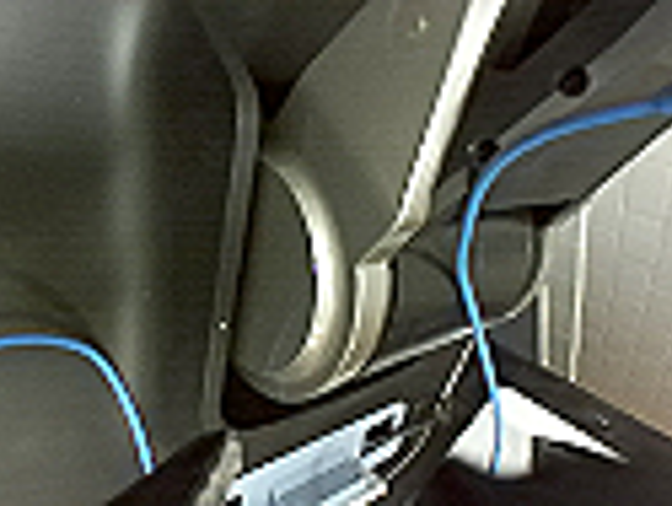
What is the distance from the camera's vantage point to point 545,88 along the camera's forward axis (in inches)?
6.17

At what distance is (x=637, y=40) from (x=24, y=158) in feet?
0.687

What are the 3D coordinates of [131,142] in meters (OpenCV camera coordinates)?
(-0.088, -0.048, 0.202)

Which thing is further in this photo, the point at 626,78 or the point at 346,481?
the point at 346,481

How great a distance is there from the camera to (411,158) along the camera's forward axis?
0.561ft

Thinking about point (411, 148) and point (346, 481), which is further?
point (346, 481)

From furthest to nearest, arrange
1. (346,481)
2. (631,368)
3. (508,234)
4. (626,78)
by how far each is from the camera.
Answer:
1. (631,368)
2. (346,481)
3. (508,234)
4. (626,78)

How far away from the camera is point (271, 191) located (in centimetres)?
20.5

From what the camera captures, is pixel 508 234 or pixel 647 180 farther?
pixel 647 180

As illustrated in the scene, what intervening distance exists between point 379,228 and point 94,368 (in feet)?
0.484

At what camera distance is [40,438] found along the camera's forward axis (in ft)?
0.677

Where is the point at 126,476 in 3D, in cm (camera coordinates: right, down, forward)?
(-11.2, 12.0, 24.6)

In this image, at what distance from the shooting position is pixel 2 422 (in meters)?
0.192

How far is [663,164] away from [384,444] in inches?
38.61

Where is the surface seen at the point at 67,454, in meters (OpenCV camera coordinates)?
(-0.130, 0.098, 0.218)

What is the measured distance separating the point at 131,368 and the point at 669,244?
1.290 meters

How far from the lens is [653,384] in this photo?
1566 mm

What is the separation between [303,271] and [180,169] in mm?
71

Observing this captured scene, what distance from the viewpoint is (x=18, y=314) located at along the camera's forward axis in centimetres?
18.8

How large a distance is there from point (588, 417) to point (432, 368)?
1.822 ft

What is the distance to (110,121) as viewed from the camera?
0.640 feet

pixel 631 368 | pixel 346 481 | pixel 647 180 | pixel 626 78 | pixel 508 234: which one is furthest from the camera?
pixel 631 368

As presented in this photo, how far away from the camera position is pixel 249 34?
0.264 meters
